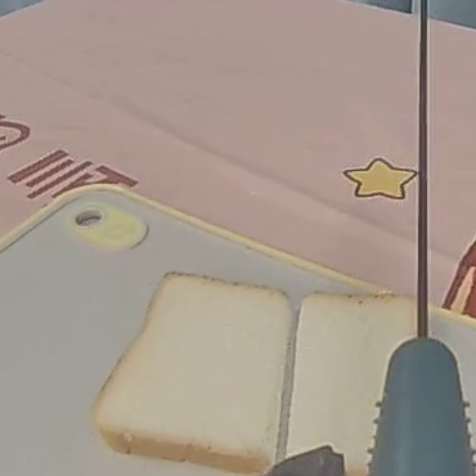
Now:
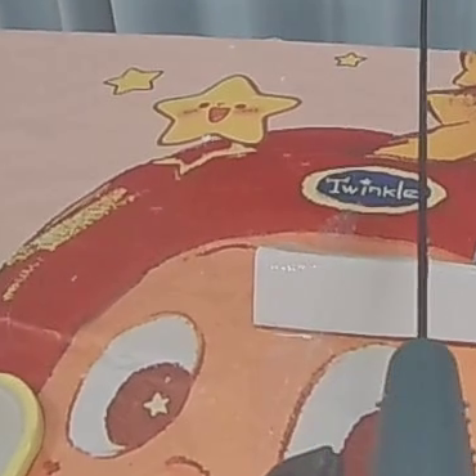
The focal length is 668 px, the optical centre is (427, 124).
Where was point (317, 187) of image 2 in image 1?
out of view
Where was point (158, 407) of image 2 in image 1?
out of view
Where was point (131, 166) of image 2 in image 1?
out of view
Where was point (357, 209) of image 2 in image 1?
out of view
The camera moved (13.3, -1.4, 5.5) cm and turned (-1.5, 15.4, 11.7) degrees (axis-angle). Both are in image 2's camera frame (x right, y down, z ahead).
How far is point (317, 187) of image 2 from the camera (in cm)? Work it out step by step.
In image 1: out of view, so can't triangulate
Depth by eye ≈ 31.2 cm
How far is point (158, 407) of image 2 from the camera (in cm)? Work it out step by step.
In image 1: out of view, so can't triangulate
Depth by eye ≈ 20.2 cm
